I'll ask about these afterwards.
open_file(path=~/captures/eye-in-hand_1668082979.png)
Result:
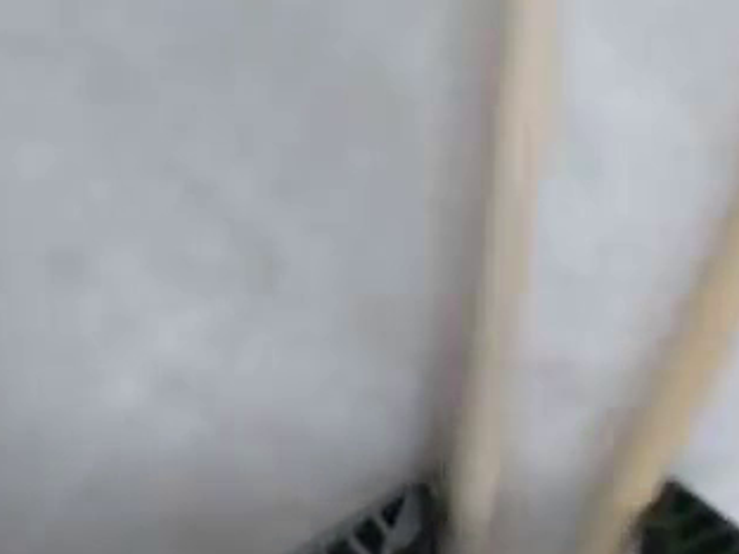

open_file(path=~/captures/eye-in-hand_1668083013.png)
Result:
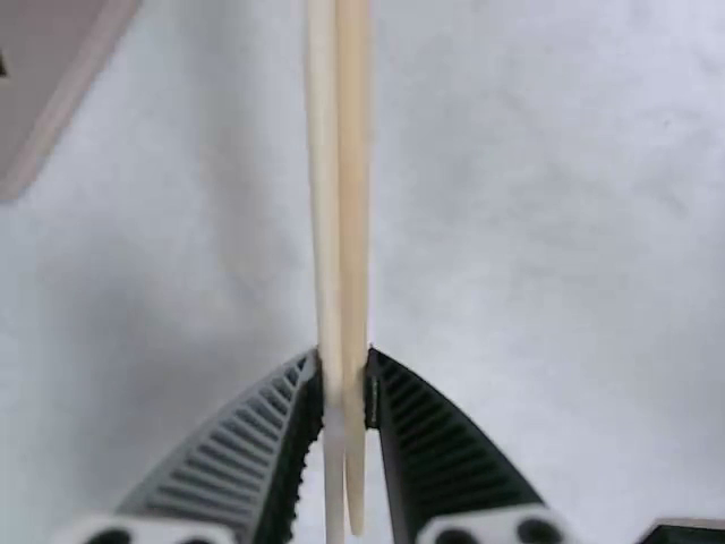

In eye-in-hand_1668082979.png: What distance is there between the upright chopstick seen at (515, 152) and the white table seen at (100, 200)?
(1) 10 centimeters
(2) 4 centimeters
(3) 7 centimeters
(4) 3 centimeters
(2)

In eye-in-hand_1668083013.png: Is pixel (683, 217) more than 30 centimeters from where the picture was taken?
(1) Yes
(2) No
(2)

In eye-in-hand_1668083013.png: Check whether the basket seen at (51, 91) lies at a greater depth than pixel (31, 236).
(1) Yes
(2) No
(2)

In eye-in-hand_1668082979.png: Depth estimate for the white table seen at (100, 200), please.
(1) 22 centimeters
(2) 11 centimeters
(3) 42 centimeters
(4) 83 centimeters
(2)

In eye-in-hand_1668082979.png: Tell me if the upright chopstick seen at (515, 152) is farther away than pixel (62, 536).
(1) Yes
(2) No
(2)

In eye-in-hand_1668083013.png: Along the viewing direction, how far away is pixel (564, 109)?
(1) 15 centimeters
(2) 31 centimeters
(1)

